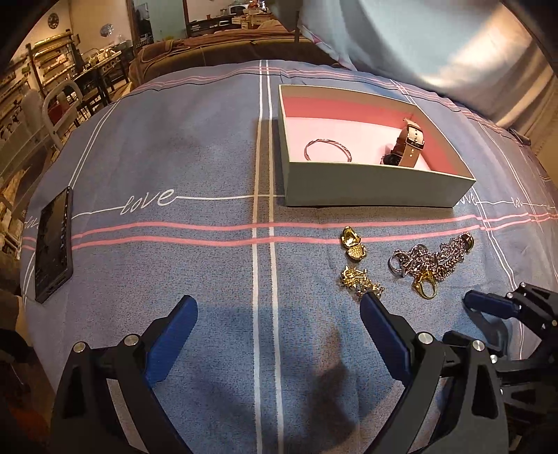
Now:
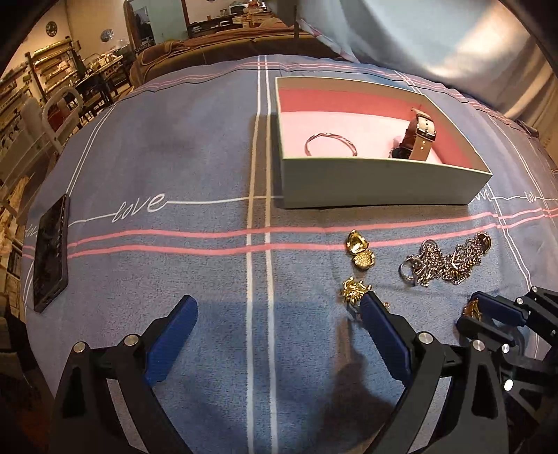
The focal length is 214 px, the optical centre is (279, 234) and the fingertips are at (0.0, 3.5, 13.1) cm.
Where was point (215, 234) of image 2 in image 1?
[223, 228]
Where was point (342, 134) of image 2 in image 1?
[339, 140]
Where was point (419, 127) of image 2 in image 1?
[409, 136]
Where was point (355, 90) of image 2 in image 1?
[352, 99]
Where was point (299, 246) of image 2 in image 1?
[299, 239]
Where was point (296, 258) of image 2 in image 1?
[297, 250]
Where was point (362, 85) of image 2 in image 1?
[358, 95]
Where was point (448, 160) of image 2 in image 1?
[435, 167]
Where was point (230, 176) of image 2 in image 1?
[236, 175]
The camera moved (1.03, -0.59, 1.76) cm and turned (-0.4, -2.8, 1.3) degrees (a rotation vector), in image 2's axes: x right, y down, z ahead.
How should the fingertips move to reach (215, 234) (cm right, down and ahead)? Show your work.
In image 1: (223, 228)
Lens distortion: small
With the camera's turn undone = (223, 228) rotated by (0.4, 2.8, -1.3) degrees = (234, 228)
Shift in x = 234 - 215 = 19 px
Pixels from centre = 234 - 279 = -45 px
Depth = (focal length * move right - pixels from centre * move ahead) / shift = (214 * 1.03 - (-45) * 1.76) / 19 = (220.42 - (-79.2)) / 19 = 299.62 / 19 = 15.8 cm
Right of the camera = (x - centre x) * depth / focal length = (215 - 279) * 15.8 / 214 = -4.7 cm
Down from the camera = (y - centre y) * depth / focal length = (234 - 234) * 15.8 / 214 = 0.0 cm
Offset = (right, down, depth) - fingertips = (-4.7, 0.0, 15.8) - (0.0, 3.5, 13.1) = (-4.7, -3.5, 2.7) cm
Between the fingers? no
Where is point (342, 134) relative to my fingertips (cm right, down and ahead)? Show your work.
In image 1: (339, 140)
Lens distortion: too large to triangulate
Depth by eye ≈ 20.6 cm
Right of the camera ≈ 6.9 cm
Down from the camera ≈ -10.9 cm
Offset = (right, down, depth) - fingertips = (6.9, -10.9, 20.6) - (0.0, 3.5, 13.1) = (6.9, -14.4, 7.5) cm
Between the fingers? no
